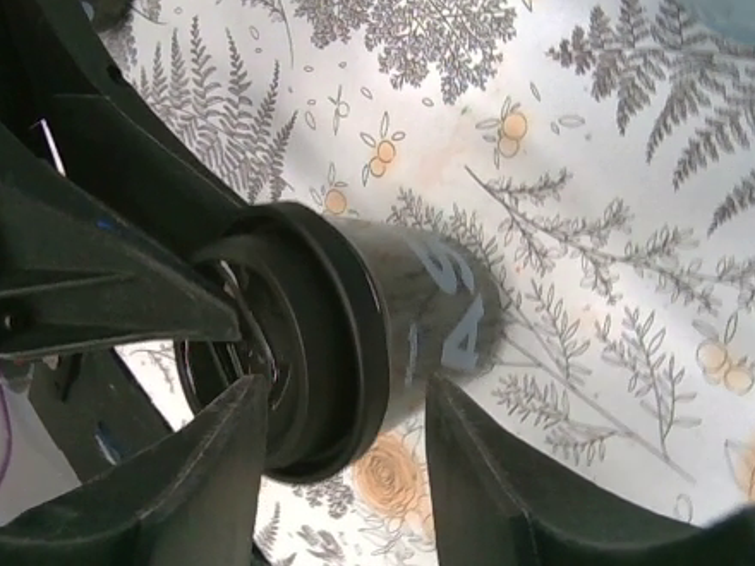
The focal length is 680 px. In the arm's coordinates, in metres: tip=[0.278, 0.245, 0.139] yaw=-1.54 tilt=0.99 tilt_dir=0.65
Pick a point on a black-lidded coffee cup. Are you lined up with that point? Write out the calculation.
Black-lidded coffee cup: pixel (359, 311)
Spot straight below the gripper: (579, 325)
Error right in the picture ≈ -0.018 m
Error up in the picture ≈ 0.013 m
Picture right, in the arm's axes = (cos(yaw), sin(yaw)) = (cos(-1.54), sin(-1.54)) = (0.031, -1.000)
Picture up, in the arm's axes = (-sin(yaw), cos(yaw)) = (1.000, 0.031)
Move = error right * picture right + error up * picture up = -0.018 * (0.031, -1.000) + 0.013 * (1.000, 0.031) = (0.012, 0.018) m
Target = tip + move = (0.278, 0.245) + (0.012, 0.018) = (0.290, 0.263) m
Distance to move = sqrt(0.012^2 + 0.018^2) = 0.022 m
Lined up (within 0.02 m)? 0.022 >= 0.02, so no
